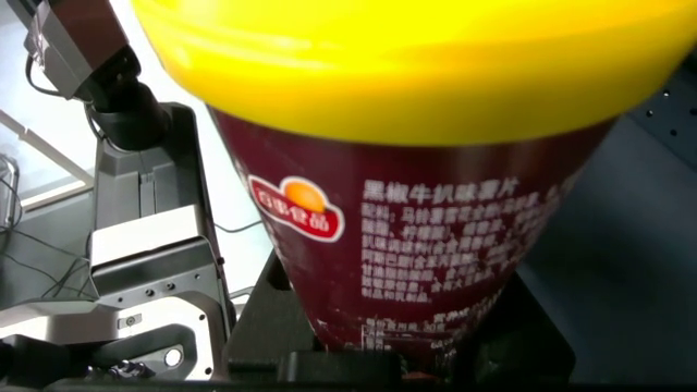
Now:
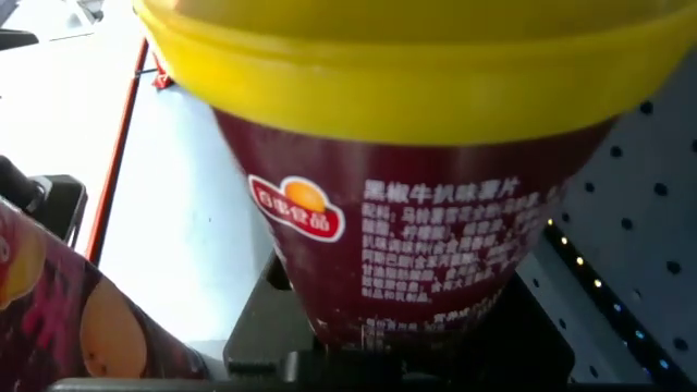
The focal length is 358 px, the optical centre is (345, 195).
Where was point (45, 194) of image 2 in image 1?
[170, 117]
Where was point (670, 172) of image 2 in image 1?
out of view
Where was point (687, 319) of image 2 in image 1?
out of view
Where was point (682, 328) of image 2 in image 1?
out of view
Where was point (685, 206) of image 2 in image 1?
out of view
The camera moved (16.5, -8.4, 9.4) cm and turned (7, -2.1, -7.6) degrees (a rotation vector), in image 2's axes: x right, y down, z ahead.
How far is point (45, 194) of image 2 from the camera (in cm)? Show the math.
In image 1: (170, 117)
Lens distortion: small
With the camera's turn undone = (170, 117) rotated by (-7, 2.1, 7.6) degrees = (198, 142)
Disparity in x = 198 - 45 = 153 px
Pixels from centre = 198 - 345 = -147 px
Depth = (focal length × move right - pixels from centre × move ahead) / disparity = (358 × 16.5 - (-147) × 9.4) / 153 = (5907 - (-1381.8)) / 153 = 7288.8 / 153 = 47.6 cm
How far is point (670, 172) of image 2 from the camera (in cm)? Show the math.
In image 1: out of view, so can't triangulate
Estimated depth ≈ 14.7 cm
